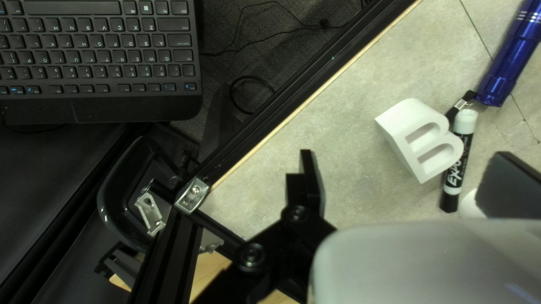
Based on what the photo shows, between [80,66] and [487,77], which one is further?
[80,66]

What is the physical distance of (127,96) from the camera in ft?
1.529

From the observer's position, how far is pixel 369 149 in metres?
0.303

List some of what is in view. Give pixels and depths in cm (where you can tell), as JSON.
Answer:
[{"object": "keyboard", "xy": [101, 62], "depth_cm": 43.6}, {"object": "marker", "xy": [458, 163]}]

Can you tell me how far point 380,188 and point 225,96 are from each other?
0.961 metres

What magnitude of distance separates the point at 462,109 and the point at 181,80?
0.374 meters

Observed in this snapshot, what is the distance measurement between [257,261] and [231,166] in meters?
0.211

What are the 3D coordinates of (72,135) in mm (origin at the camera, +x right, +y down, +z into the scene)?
(-423, -35, 642)

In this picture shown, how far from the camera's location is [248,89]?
4.099 ft

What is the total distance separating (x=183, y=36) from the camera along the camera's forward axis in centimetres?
43.8

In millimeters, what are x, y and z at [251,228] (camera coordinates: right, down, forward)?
(-22, 85, 338)

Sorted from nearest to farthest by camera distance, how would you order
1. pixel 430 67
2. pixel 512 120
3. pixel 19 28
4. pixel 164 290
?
pixel 164 290 → pixel 430 67 → pixel 512 120 → pixel 19 28

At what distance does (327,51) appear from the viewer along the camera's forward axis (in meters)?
0.265

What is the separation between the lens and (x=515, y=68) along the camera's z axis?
0.837 ft

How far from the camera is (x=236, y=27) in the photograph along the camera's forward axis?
1139mm

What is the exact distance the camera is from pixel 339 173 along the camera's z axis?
1.030 ft

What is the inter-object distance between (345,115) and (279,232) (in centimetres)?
19.8

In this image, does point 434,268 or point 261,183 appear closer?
point 434,268
